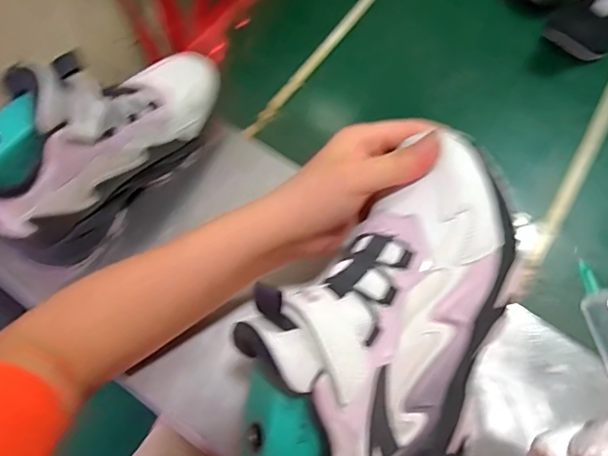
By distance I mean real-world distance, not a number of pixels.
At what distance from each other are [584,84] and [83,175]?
545 mm

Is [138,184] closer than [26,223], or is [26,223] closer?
[26,223]

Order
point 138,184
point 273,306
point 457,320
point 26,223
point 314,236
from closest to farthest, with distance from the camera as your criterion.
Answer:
point 273,306
point 457,320
point 314,236
point 26,223
point 138,184

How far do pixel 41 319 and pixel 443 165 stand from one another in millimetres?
277

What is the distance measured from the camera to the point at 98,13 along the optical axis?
48.0 centimetres

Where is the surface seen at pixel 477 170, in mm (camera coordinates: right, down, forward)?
(105, -35, 290)

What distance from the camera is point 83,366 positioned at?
0.34 meters

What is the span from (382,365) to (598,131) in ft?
1.36

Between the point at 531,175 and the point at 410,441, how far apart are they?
13.22 inches

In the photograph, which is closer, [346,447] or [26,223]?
[346,447]

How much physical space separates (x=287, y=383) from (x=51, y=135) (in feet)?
0.80

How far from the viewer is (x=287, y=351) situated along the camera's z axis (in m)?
0.25

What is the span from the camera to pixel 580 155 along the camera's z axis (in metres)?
0.51

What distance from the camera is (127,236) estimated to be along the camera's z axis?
46.2cm

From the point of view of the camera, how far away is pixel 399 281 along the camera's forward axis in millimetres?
284

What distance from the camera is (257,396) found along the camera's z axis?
0.900 ft

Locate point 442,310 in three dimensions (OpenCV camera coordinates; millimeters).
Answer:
(82, 49, 283)

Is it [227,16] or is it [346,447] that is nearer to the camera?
[346,447]

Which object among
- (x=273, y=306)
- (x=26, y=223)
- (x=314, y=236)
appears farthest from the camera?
(x=26, y=223)

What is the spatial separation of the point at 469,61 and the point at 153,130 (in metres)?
0.38

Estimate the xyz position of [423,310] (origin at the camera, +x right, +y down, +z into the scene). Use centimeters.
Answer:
(7.0, 4.8, 28.2)

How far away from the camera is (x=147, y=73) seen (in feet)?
1.48

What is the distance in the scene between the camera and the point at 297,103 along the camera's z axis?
1.809 feet
